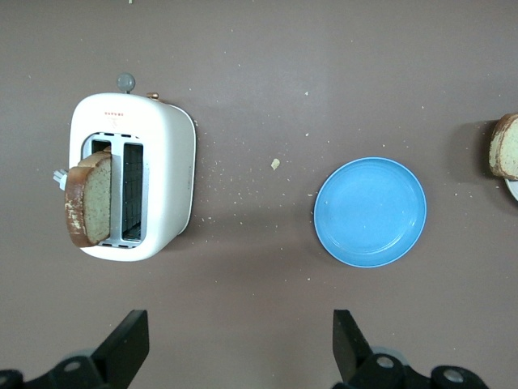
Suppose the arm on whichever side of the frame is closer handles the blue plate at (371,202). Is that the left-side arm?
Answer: no
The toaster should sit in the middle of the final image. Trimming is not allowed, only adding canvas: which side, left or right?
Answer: left
